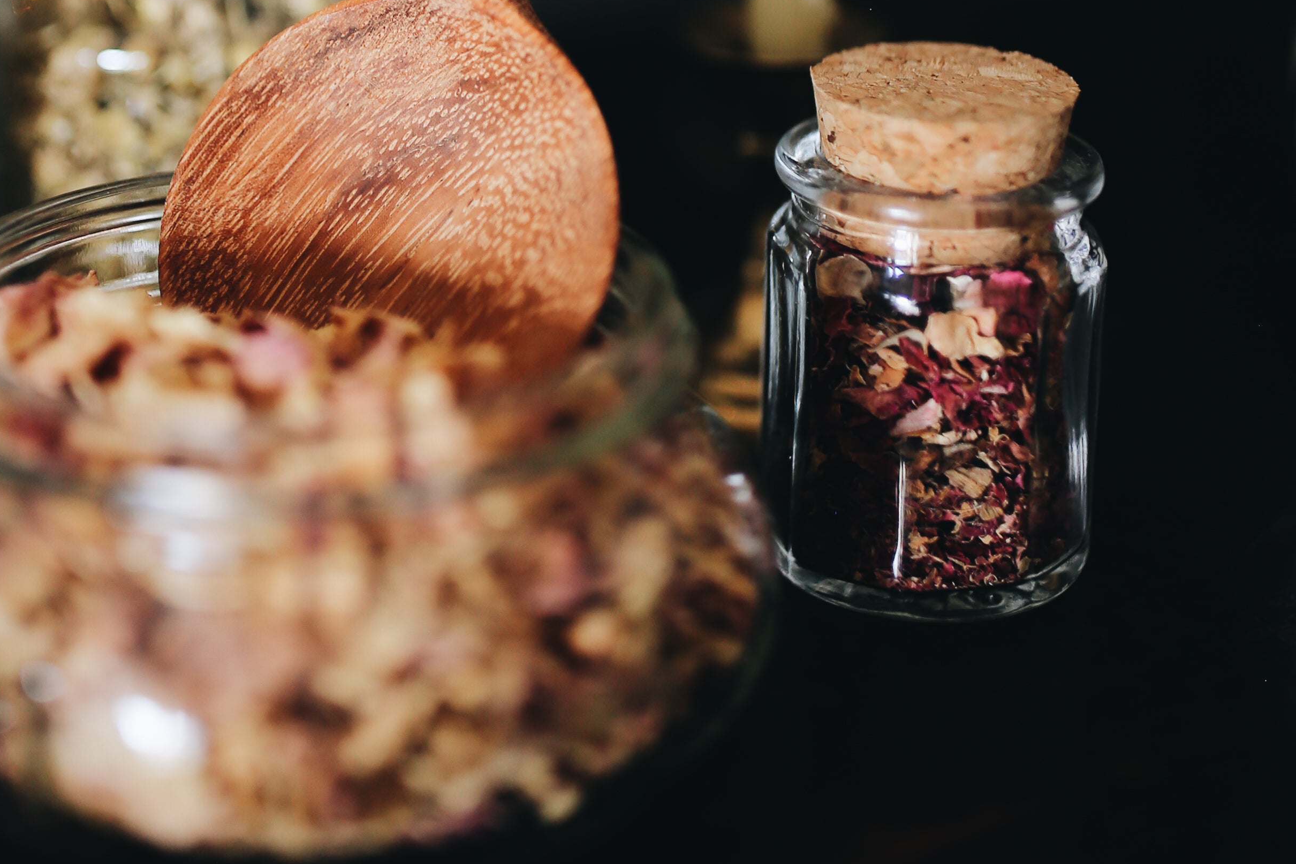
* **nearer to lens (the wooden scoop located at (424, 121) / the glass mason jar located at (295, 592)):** the glass mason jar
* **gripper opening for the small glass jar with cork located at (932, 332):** 38mm
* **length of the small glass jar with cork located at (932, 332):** 65mm
